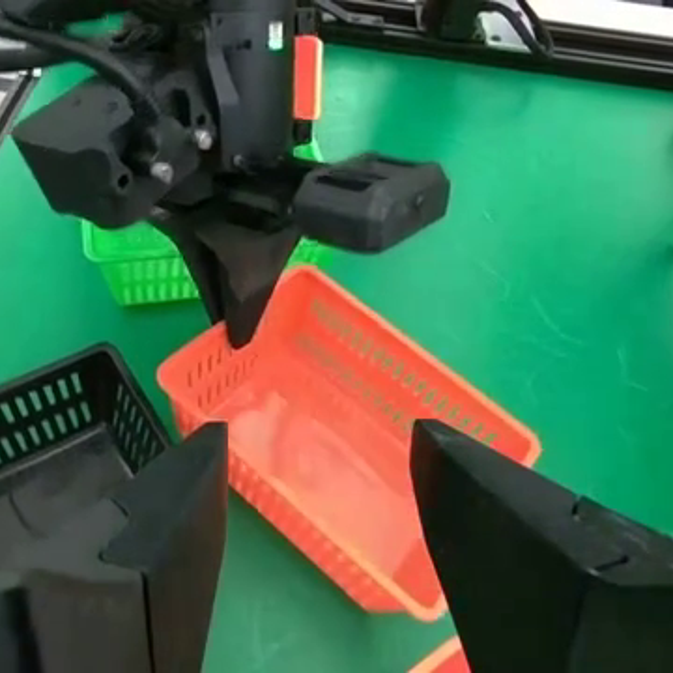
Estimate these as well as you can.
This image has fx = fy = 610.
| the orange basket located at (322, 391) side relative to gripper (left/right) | Right |
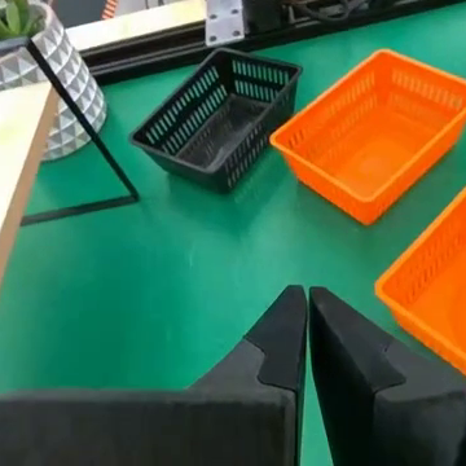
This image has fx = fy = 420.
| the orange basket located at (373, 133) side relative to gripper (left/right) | Right |
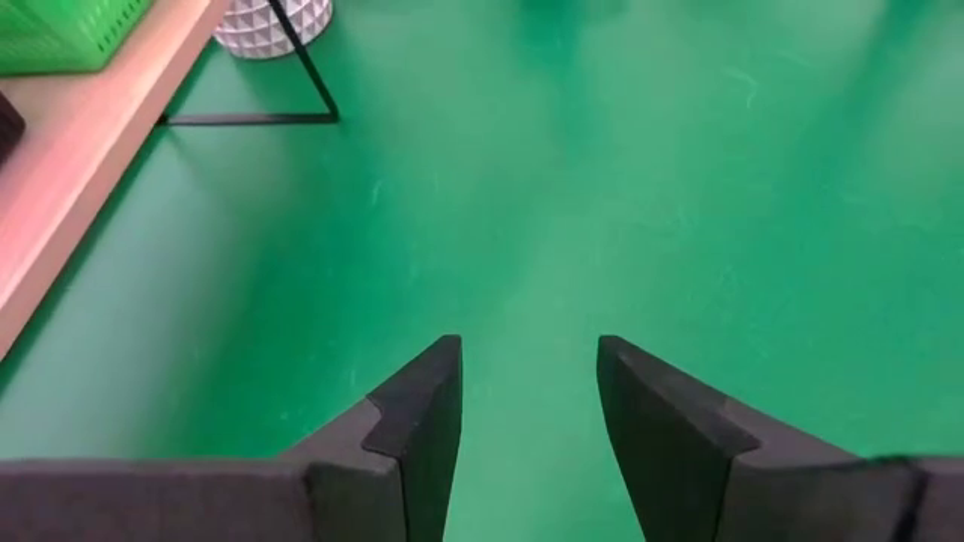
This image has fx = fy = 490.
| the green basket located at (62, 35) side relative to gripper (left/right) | Left |
